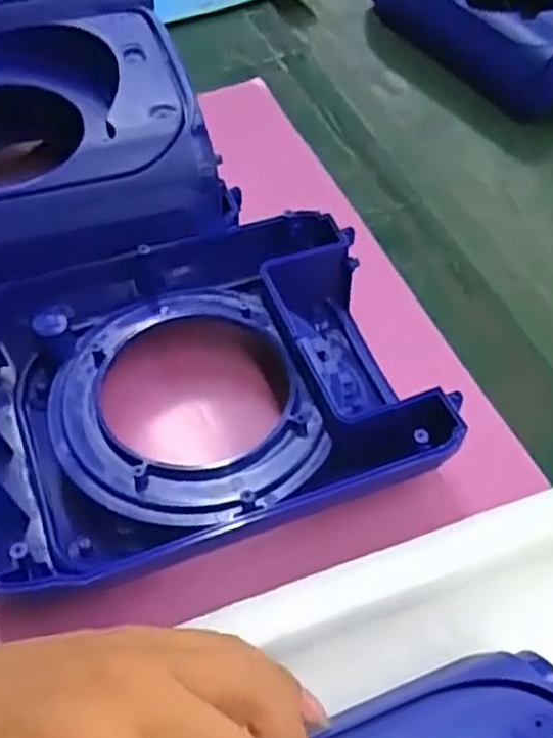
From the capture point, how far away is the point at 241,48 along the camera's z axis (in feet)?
2.196

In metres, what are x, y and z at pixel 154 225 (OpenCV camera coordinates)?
(-0.065, -0.077, 0.424)

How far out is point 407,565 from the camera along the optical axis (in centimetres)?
32.8

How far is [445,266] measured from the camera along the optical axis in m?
0.518

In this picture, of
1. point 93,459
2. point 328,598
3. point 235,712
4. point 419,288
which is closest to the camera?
point 235,712

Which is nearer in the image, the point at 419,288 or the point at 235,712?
the point at 235,712

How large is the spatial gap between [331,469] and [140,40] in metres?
0.277

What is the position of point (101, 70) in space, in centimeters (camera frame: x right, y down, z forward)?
(-10.3, -17.6, 47.2)

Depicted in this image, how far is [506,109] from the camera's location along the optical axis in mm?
655

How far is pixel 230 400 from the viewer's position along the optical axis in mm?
468

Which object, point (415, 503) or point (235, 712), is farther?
point (415, 503)

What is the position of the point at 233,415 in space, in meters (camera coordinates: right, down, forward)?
(-0.026, 0.029, 0.472)

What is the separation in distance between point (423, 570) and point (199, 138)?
0.262 metres

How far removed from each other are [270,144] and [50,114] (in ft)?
0.673

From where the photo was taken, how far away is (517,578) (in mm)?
348

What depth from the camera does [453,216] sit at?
0.560m

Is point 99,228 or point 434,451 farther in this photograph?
point 99,228

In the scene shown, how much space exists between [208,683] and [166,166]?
27.2 cm

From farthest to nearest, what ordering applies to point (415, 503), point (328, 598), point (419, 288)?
1. point (419, 288)
2. point (415, 503)
3. point (328, 598)

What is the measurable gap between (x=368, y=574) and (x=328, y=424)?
88 mm

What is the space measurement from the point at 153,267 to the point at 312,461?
5.81 inches

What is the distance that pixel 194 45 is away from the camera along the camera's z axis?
2.276 feet

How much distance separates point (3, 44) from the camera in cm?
49.0
